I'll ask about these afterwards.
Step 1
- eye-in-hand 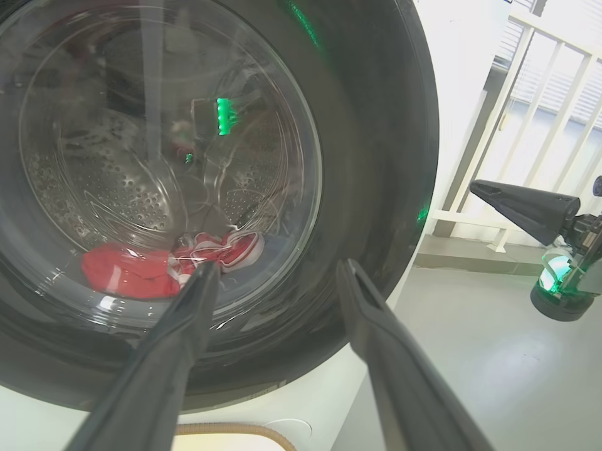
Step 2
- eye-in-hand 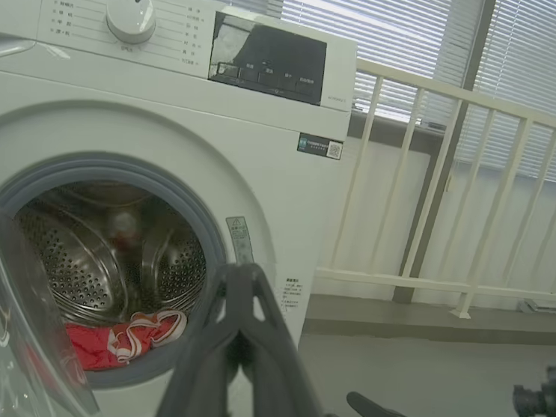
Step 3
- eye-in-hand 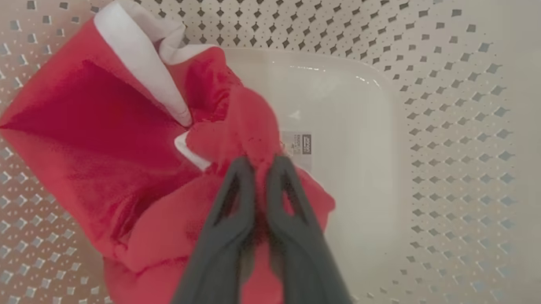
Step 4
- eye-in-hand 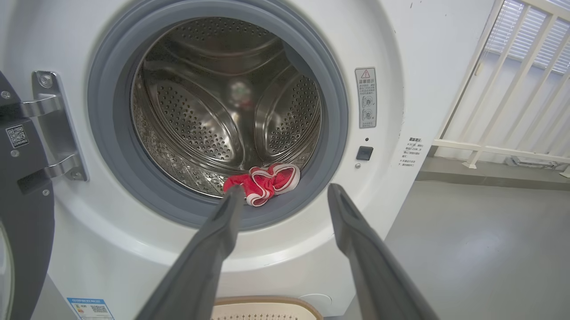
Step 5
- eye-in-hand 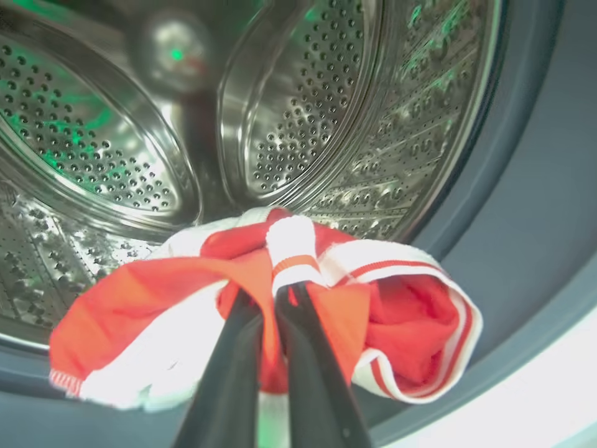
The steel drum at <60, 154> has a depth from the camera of 0.383 m.
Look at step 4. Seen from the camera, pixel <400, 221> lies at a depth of 1.003 m.
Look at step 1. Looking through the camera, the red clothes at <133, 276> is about 0.344 m away.
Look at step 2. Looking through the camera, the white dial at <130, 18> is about 0.403 m away.
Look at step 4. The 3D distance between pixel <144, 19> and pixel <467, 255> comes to 1.213 m.
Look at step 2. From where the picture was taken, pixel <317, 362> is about 1.317 m away.
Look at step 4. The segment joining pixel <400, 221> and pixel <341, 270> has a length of 0.695 m.
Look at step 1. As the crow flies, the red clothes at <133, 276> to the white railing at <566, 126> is 2.102 m.
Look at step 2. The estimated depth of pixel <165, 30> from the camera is 0.433 m.
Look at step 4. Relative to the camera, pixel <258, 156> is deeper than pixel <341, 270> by 0.265 m.
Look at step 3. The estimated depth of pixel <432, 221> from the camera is 0.215 m.
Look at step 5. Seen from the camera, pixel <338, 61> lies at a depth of 0.377 m.
